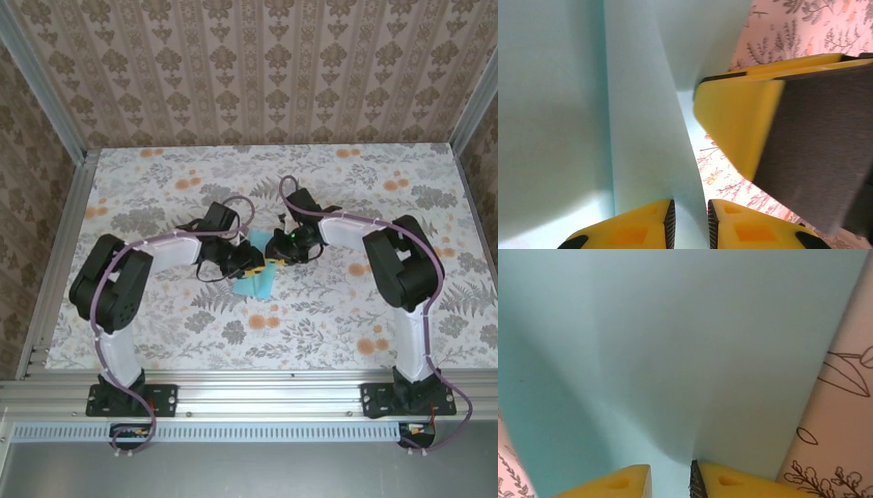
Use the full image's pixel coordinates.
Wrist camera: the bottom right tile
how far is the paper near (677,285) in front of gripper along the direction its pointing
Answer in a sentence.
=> The forward offset of the paper near (677,285) from the gripper's fingertips along the tool axis is 7 millimeters.
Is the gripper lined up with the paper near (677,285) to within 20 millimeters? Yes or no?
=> no
